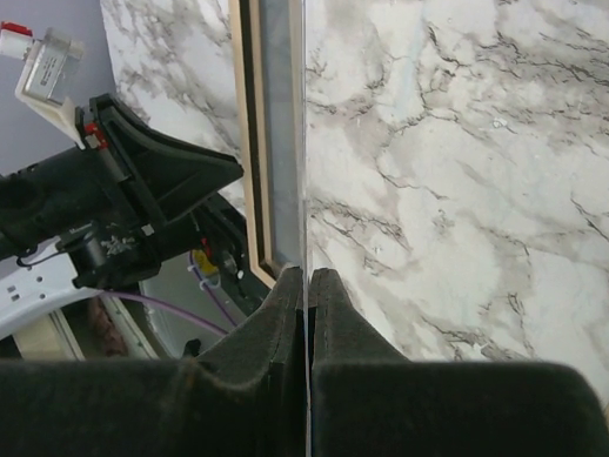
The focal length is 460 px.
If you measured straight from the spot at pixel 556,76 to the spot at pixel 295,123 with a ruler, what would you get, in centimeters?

I get 19.5 centimeters.

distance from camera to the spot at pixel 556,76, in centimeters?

Depth: 19.2 centimeters.

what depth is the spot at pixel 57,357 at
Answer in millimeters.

2580 millimeters or so.

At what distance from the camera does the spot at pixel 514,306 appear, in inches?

It's roughly 10.1 inches from the lens.

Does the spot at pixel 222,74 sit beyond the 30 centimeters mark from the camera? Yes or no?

Yes

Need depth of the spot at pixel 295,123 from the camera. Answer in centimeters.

It's about 34.8 centimeters away.

